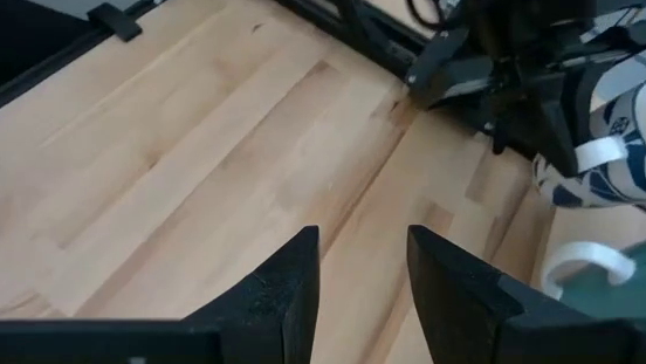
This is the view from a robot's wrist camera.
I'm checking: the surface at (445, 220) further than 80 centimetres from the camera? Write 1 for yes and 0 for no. 0
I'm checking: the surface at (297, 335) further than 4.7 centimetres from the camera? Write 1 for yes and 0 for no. 1
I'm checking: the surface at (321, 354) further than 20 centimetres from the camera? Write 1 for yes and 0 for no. 1
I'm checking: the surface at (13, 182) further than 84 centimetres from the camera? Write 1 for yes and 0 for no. 0
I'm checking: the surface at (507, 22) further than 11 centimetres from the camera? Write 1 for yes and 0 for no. 1
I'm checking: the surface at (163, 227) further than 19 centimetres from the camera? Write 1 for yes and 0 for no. 1
